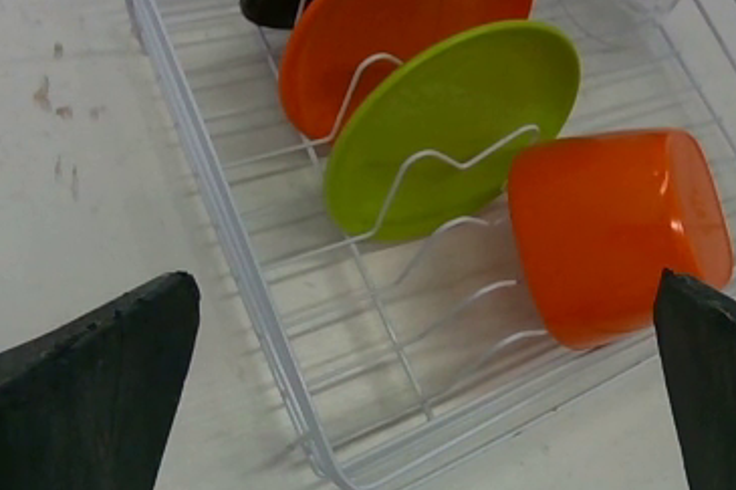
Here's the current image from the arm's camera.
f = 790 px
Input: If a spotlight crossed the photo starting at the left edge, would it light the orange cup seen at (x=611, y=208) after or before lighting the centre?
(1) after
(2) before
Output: (1) after
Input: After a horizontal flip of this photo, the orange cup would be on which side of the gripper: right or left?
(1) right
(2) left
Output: (2) left
